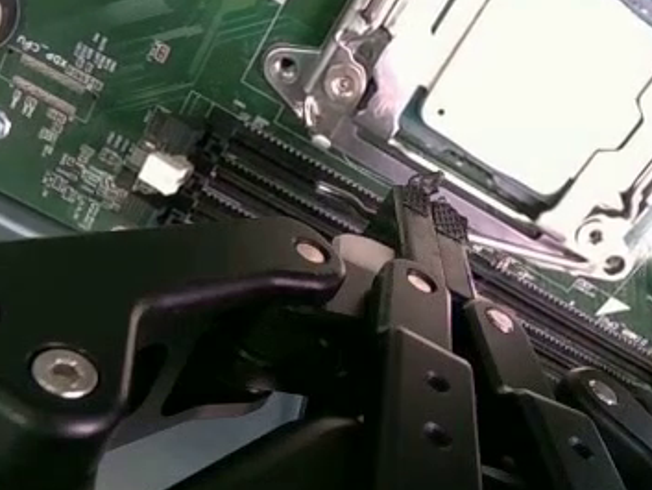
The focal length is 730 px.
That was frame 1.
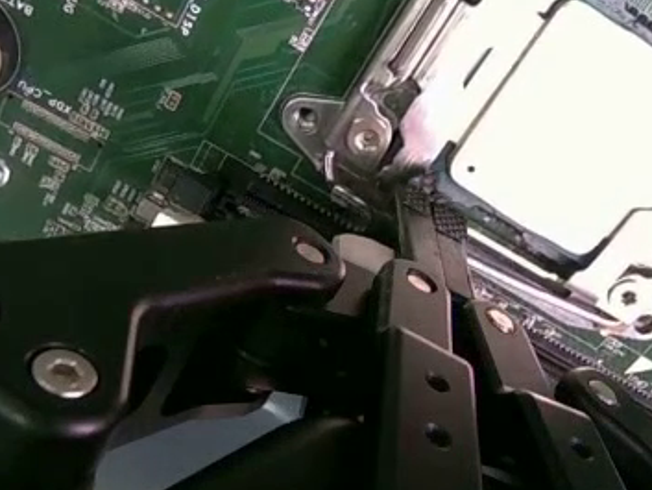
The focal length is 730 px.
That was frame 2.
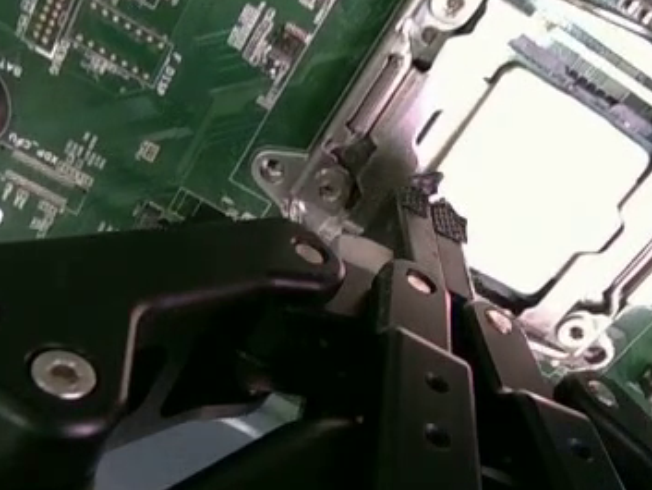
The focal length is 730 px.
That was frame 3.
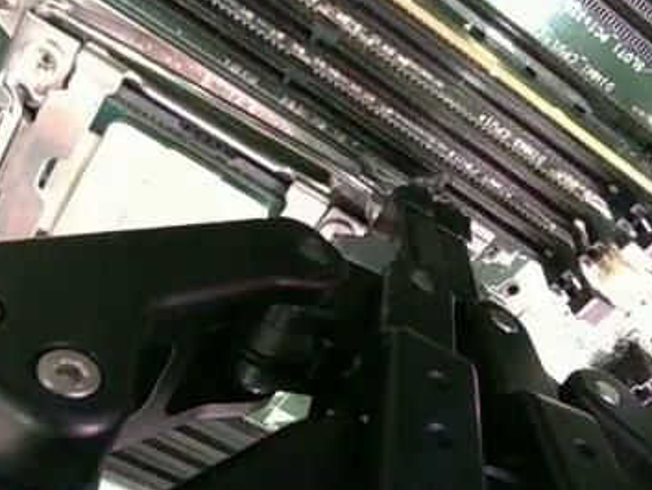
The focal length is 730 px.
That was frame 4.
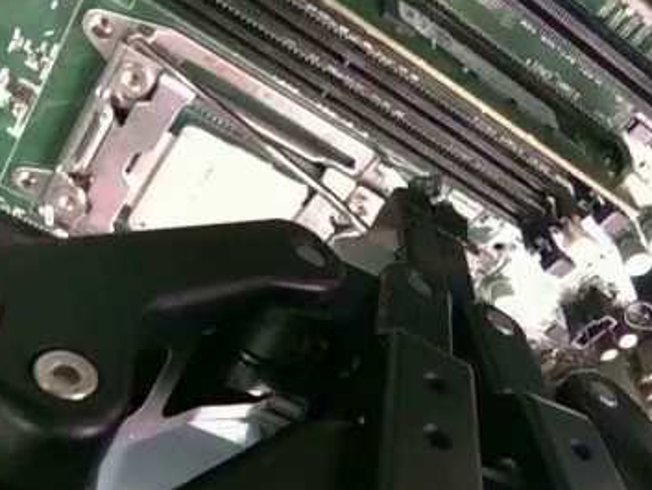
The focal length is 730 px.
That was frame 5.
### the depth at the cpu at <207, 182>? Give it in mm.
Somewhere near 203 mm.

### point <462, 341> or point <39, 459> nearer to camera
Point <39, 459> is nearer the lens.

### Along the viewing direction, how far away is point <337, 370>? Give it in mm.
It's about 112 mm away.

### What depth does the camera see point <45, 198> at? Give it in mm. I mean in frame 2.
The camera is 165 mm from point <45, 198>.

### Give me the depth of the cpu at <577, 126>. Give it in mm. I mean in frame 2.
Its depth is about 143 mm.

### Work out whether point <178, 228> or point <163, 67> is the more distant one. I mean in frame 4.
point <163, 67>

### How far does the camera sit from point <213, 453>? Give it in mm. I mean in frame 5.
It's about 272 mm away.

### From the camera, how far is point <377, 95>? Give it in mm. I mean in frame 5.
About 187 mm.

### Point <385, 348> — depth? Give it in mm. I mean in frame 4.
The depth is 96 mm.

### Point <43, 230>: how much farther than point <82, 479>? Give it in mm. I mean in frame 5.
Something like 153 mm.

